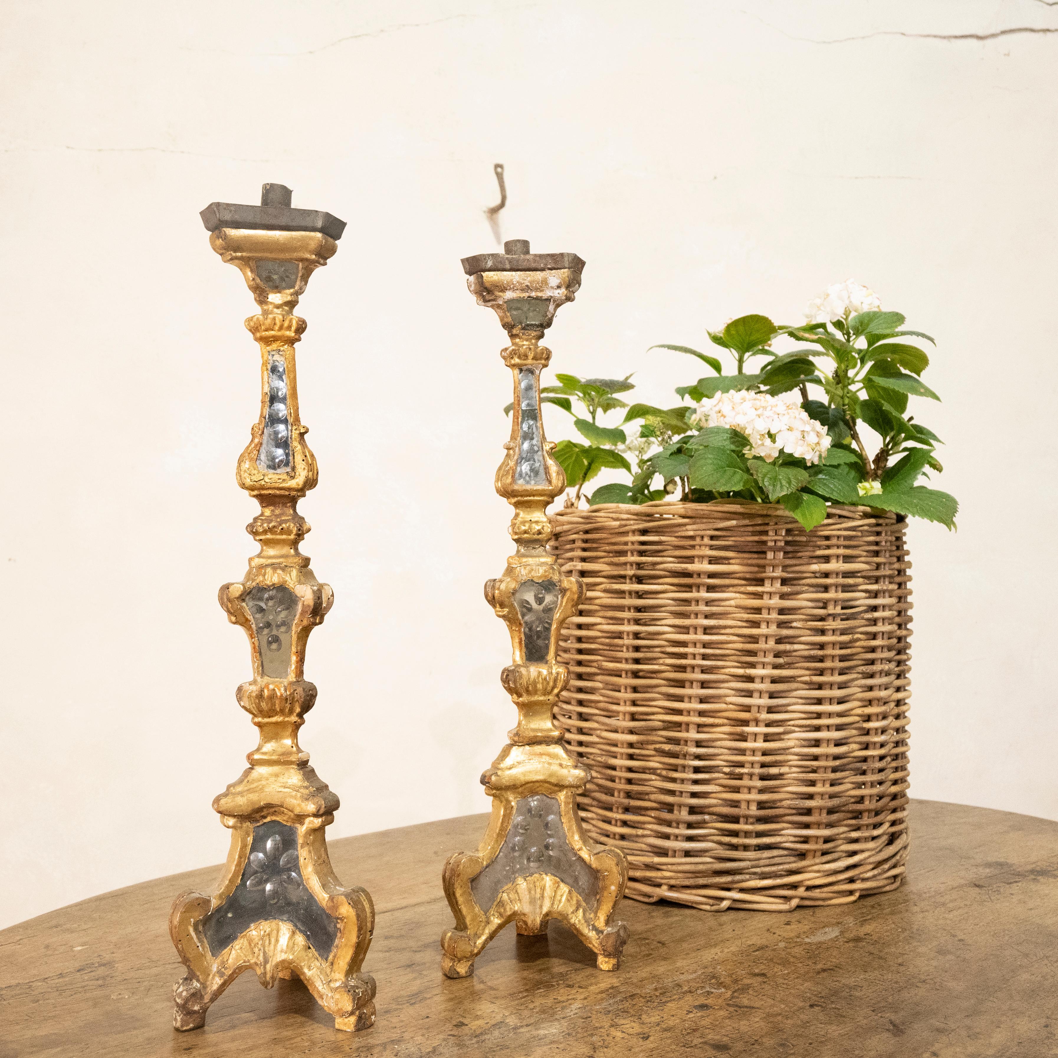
How far from the basket rim at pixel (724, 512) is the shorter gilded candlestick at pixel (531, 609) in m? Leave out the unit.

0.22

In three-dimensional space, how far apart are the taller gilded candlestick at pixel (277, 622) and the hydrangea plant at pixel (773, 419) in m? Leave out the unit.

0.45

From where this photo was taken, how far away is the hydrangea plant in m? Leave out the unit.

1.41

Please verify whether the lens is less than 1.7 m from the taller gilded candlestick at pixel (277, 622). Return a boolean.

true

